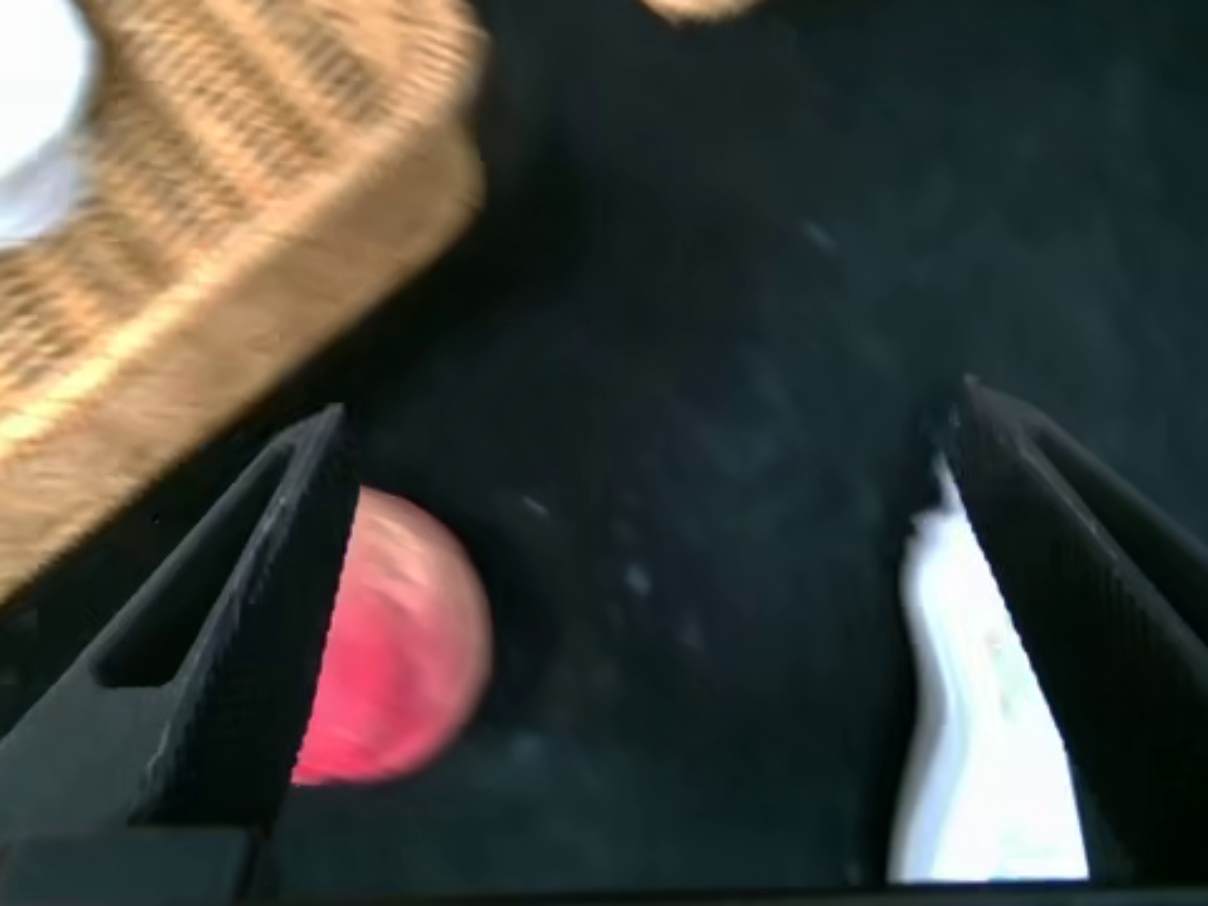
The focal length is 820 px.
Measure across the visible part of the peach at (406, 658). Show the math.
Actual span ~ 5.8 cm
Endpoints: (377, 780), (439, 521)
Span in pixels = sqrt((439 - 377)**2 + (780 - 521)**2) = 266 px
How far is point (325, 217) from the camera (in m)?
0.174
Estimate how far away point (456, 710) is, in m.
0.181
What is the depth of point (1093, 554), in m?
0.084
